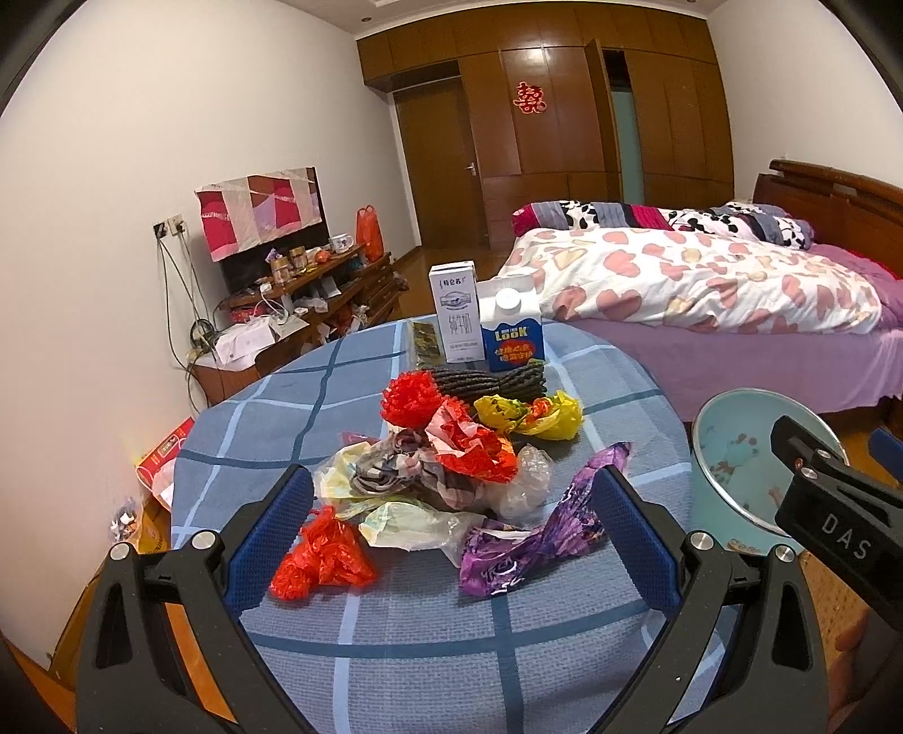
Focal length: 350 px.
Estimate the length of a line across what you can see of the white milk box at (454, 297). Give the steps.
Actual size ≈ 13.1 cm
Opposite edges: (451, 263), (461, 361)
Apparent size = √((461 − 451)² + (361 − 263)²) = 99 px
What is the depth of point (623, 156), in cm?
256.0
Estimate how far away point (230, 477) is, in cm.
32.6
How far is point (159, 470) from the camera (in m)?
0.888
